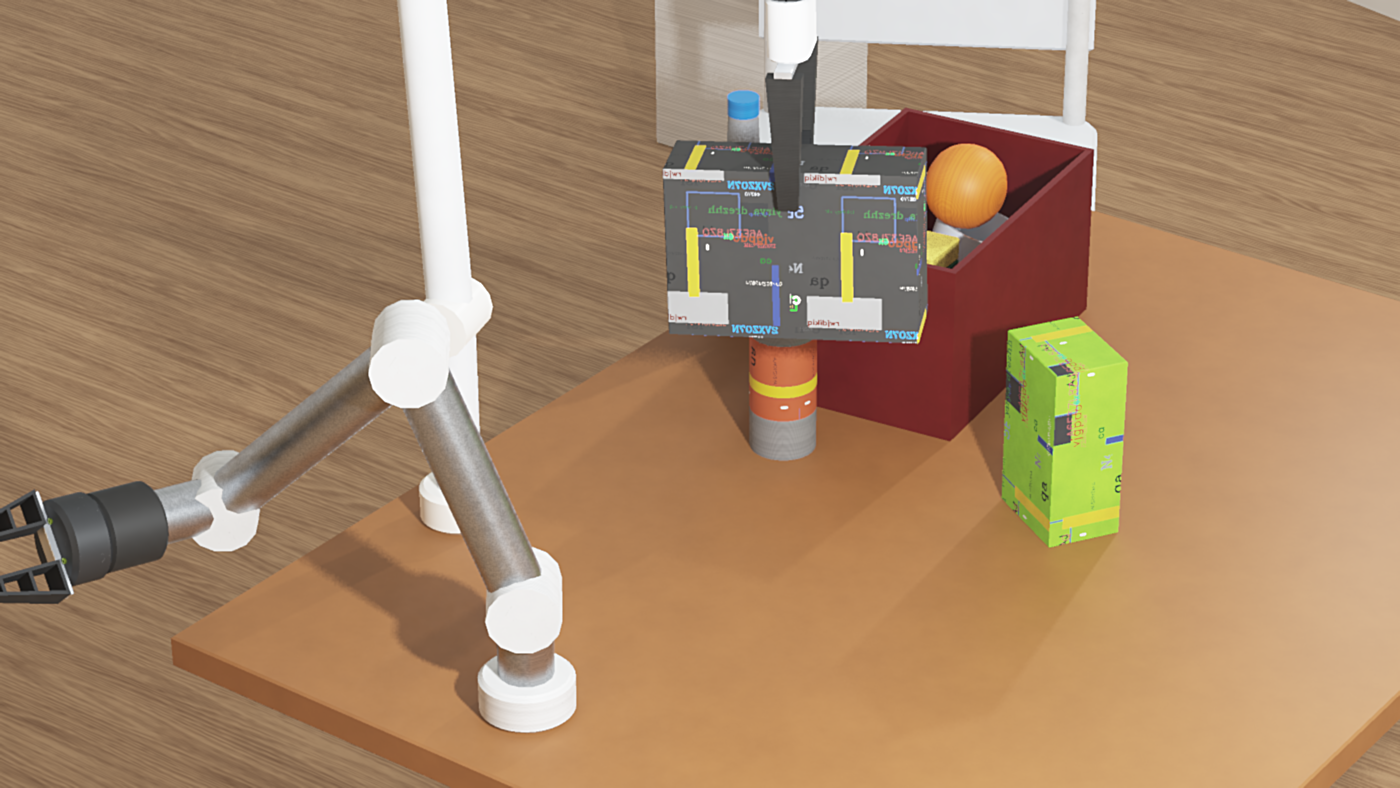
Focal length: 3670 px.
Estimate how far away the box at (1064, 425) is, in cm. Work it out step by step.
Physical size ~ 19.4 cm
Opposite edges: (1060, 544), (1068, 319)
Size in pixels = sqrt((1068 - 1060)**2 + (544 - 319)**2) = 225 px
Depth = focal length * physical size / size in pixels = 3670 * 19.4 / 225 = 316.4 cm
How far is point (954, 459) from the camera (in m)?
3.294
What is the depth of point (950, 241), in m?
3.396
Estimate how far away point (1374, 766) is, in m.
4.187
